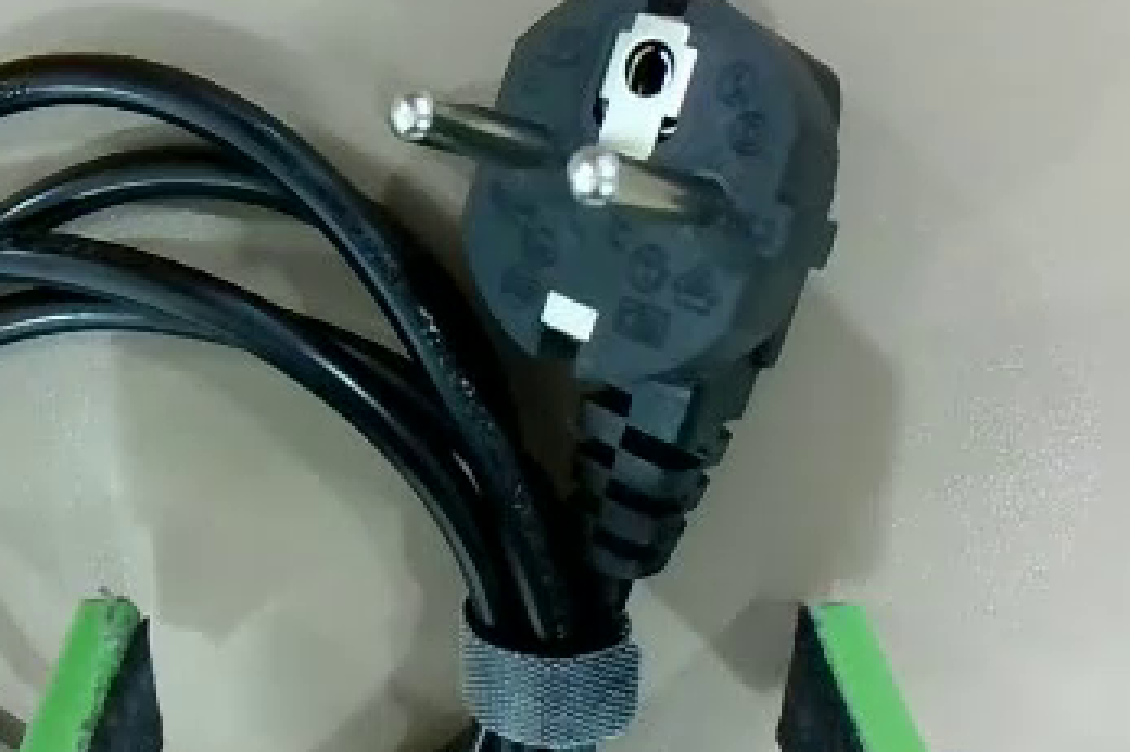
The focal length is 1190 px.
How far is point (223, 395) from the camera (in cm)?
14.7
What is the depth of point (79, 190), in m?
0.134
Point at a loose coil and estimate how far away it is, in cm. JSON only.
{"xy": [499, 499], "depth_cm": 13.1}
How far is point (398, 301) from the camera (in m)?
0.127
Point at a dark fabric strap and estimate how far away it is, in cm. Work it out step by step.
Position in the image: (548, 688)
Endpoints: (464, 686), (640, 696)
Size in the image = sqrt((640 - 464)^2 + (696 - 686)^2) = 176 px
Real size: about 2.0 cm
Distance = focal length * real size / size in the image = 1190 * 2.0 / 176 = 13.5 cm
